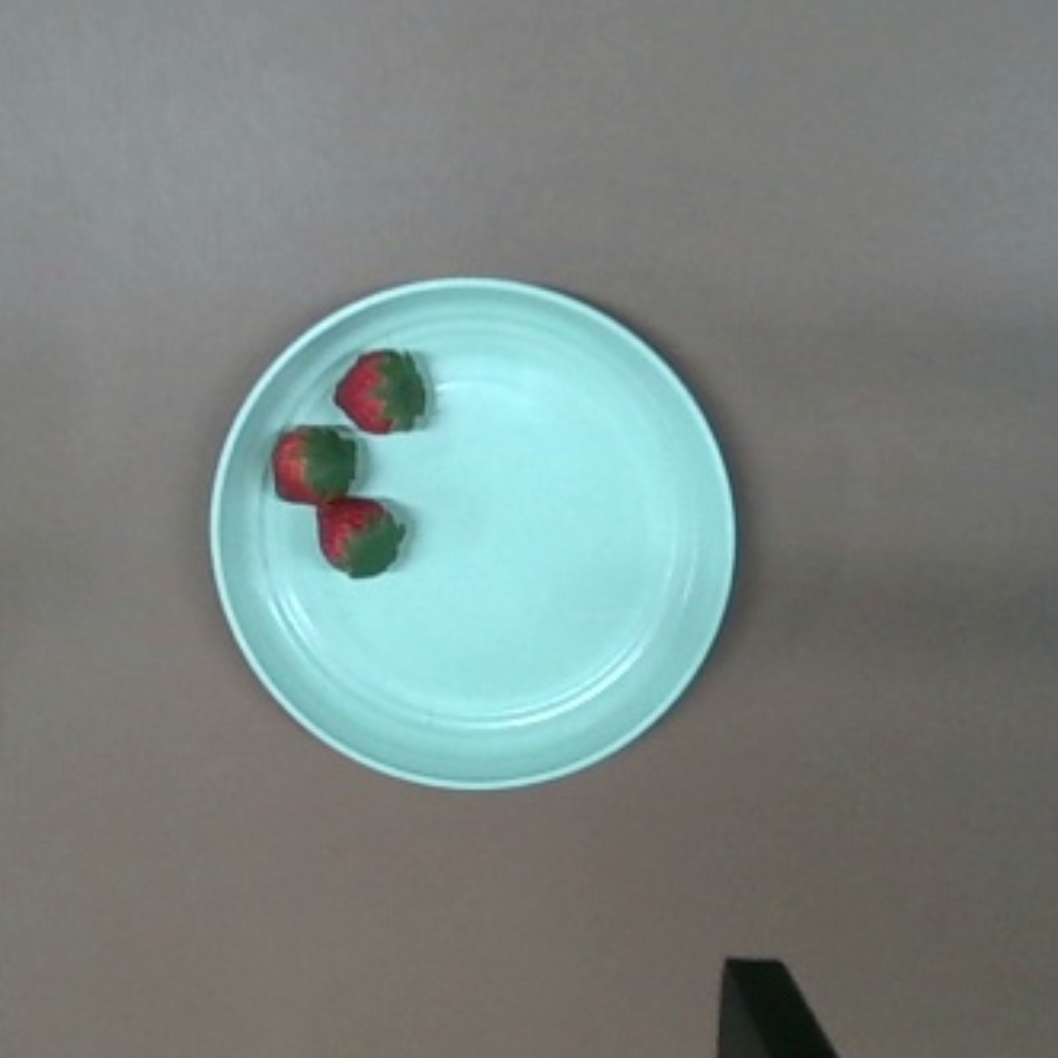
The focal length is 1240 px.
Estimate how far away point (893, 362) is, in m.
0.46
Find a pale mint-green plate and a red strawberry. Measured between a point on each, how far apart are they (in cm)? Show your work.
Pale mint-green plate: pixel (541, 618), depth ≈ 49.3 cm
Red strawberry: pixel (378, 394), depth ≈ 45.2 cm
Gap in the image plane ≈ 10.4 cm
Depth gap = 49.3 − 45.2 = 4.1 cm
Total distance = √(gap in the image plane² + depth gap²) = √(10.4² + 4.1²) = 11.2 cm
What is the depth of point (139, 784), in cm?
54.1
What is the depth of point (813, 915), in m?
0.52
